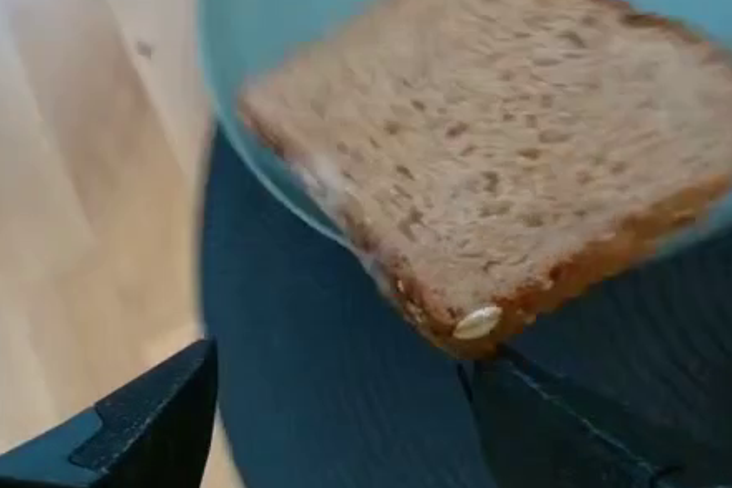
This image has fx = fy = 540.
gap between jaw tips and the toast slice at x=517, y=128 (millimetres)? Around 60 millimeters.
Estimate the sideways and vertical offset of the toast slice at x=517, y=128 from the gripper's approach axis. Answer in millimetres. 37 millimeters to the right, 44 millimeters up.
